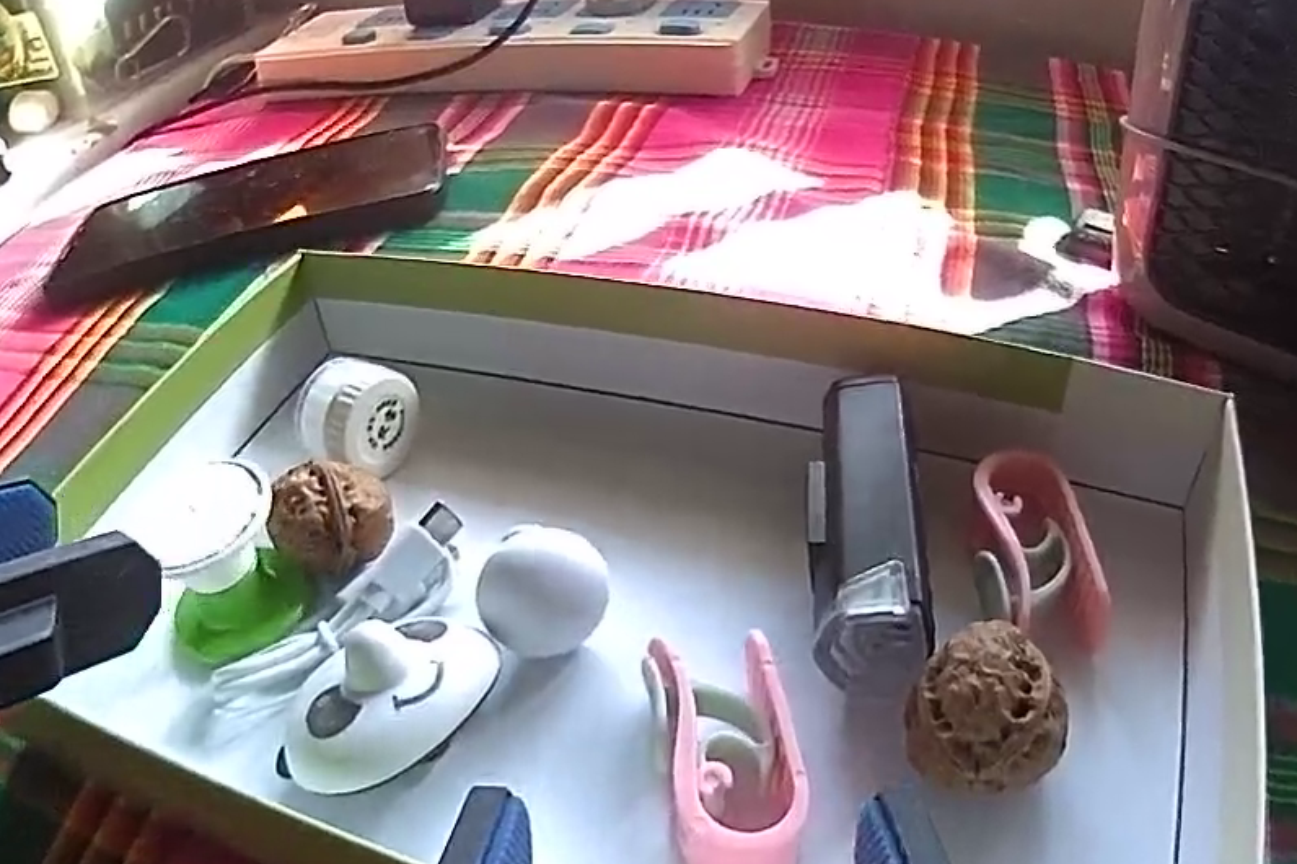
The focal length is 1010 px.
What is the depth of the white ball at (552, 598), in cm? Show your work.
Actual span ≈ 2.4 cm
Edge pixels: (496, 550), (591, 632)
Apparent span = sqrt((591 - 496)^2 + (632 - 550)^2) = 125 px
Distance = focal length * actual span / apparent span = 1010 * 2.4 / 125 = 19.4 cm
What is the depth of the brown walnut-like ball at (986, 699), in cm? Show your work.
Actual span ≈ 2.9 cm
Edge pixels: (986, 621), (986, 791)
Apparent span = 791 - 621 = 170 px
Distance = focal length * actual span / apparent span = 1010 * 2.9 / 170 = 17.2 cm
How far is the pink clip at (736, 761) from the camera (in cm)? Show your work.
Actual span ≈ 2.2 cm
Edge pixels: (669, 774), (799, 750)
Apparent span = sqrt((799 - 669)^2 + (774 - 750)^2) = 132 px
Distance = focal length * actual span / apparent span = 1010 * 2.2 / 132 = 16.8 cm
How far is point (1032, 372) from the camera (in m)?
0.21
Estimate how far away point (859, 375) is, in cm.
22.6
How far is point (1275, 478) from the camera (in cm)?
22.9
